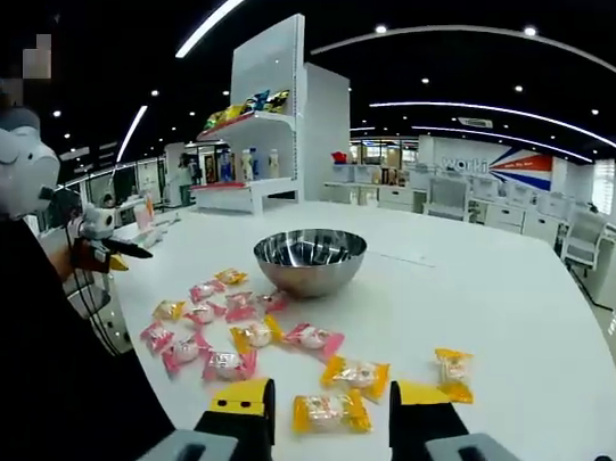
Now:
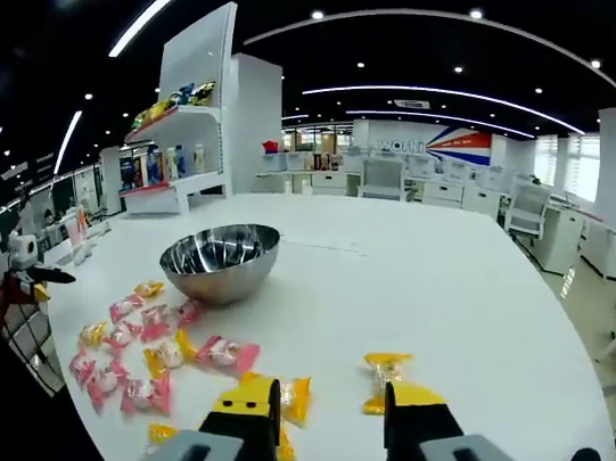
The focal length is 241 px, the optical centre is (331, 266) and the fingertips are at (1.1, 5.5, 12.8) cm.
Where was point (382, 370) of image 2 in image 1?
[448, 364]
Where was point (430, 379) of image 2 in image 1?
[484, 380]
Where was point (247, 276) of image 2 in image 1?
[335, 275]
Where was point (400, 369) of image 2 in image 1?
[463, 365]
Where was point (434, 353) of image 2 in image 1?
[490, 356]
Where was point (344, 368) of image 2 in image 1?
[416, 359]
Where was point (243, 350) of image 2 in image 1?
[330, 337]
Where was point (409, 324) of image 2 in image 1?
[471, 331]
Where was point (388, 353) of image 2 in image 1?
[454, 350]
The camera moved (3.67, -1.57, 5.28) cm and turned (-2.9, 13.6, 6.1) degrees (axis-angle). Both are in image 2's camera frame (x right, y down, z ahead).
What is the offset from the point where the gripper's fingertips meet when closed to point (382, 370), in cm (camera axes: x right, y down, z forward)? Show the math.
Match in image 1: (448, 364)
Lens distortion: too large to triangulate
Estimated depth ≈ 22.7 cm
Right of the camera ≈ 5.2 cm
Down from the camera ≈ 10.6 cm
From the fingertips = (right, down, depth) - fingertips = (5.2, 10.6, 22.7) - (1.1, 5.5, 12.8) = (4.1, 5.1, 9.9) cm
Between the fingers? no
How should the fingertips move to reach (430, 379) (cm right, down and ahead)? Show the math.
Match in image 1: (484, 380)
Lens distortion: too large to triangulate
Estimated depth ≈ 22.7 cm
Right of the camera ≈ 10.9 cm
Down from the camera ≈ 12.4 cm
From the fingertips = (right, down, depth) - fingertips = (10.9, 12.4, 22.7) - (1.1, 5.5, 12.8) = (9.8, 6.9, 9.9) cm
Between the fingers? no
